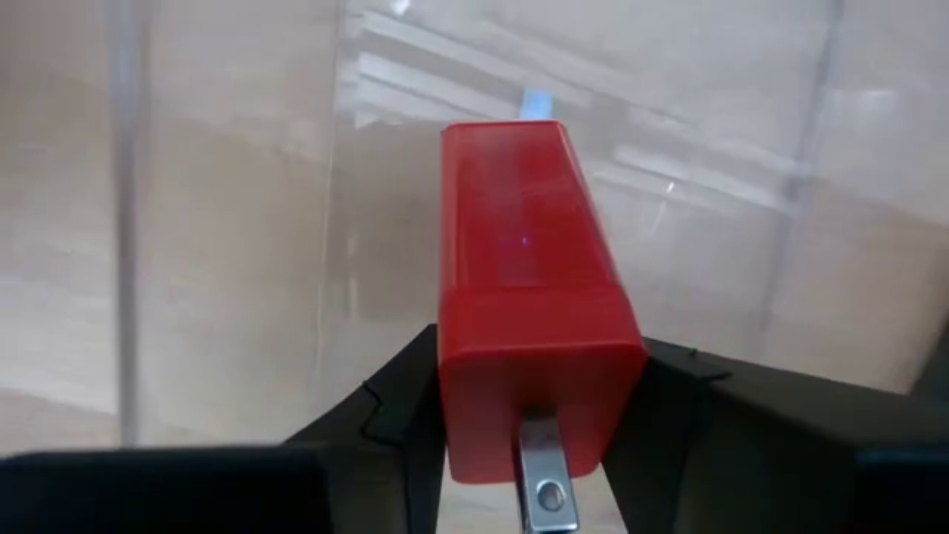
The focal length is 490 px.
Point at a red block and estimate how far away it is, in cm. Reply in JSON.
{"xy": [539, 333], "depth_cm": 6.7}
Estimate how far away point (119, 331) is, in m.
0.145
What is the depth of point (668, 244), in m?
0.156
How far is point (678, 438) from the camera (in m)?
0.063
